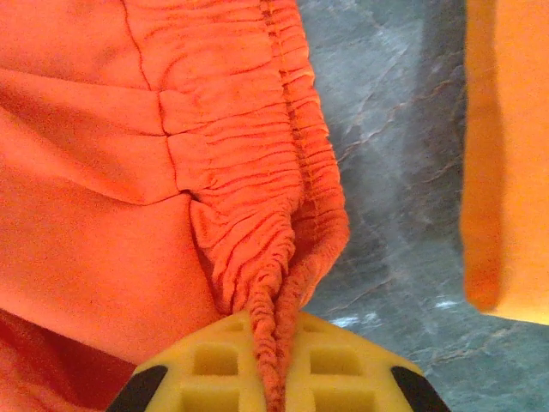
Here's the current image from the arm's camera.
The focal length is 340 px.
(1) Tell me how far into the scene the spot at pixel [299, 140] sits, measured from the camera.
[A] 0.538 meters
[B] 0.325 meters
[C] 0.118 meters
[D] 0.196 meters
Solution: [C]
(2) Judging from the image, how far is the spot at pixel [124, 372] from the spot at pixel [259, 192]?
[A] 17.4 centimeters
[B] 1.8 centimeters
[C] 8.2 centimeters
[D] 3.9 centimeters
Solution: [C]
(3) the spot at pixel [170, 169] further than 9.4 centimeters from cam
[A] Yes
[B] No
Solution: [A]
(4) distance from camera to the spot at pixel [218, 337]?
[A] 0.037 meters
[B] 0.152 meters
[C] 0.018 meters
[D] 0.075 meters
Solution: [D]
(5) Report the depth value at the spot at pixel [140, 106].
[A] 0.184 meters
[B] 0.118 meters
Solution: [B]
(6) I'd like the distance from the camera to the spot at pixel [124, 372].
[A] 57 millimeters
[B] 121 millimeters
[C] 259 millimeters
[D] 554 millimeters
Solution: [B]
